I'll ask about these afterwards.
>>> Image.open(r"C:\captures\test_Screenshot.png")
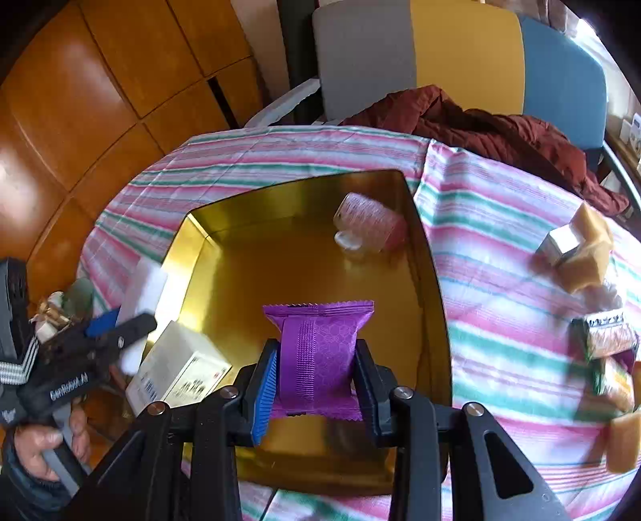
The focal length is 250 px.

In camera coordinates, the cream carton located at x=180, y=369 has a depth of 16.8 cm.
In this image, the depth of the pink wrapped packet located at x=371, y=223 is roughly 22.4 cm.
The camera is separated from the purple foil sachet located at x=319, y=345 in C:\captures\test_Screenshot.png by 11.2 cm.
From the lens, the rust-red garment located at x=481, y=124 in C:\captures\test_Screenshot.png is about 33.5 cm away.
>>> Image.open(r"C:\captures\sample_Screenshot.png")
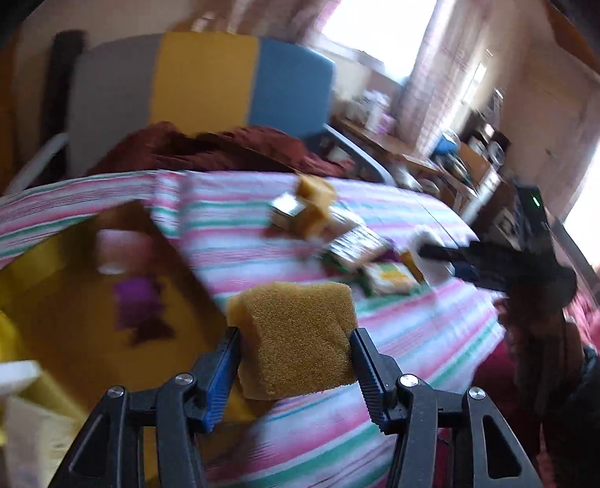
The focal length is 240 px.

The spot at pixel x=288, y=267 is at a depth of 31.9 cm.
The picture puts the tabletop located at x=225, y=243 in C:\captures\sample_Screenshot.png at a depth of 31.5 cm.
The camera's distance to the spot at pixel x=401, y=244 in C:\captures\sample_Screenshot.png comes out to 46.2 cm.
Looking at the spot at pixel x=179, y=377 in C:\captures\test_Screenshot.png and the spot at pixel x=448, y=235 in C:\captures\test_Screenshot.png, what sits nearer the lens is the spot at pixel x=179, y=377 in C:\captures\test_Screenshot.png.
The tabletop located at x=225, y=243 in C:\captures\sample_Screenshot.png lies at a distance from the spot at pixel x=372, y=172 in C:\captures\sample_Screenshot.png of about 68.4 cm.
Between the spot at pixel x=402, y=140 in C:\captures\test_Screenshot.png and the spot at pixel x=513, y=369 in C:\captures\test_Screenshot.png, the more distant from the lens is the spot at pixel x=402, y=140 in C:\captures\test_Screenshot.png.
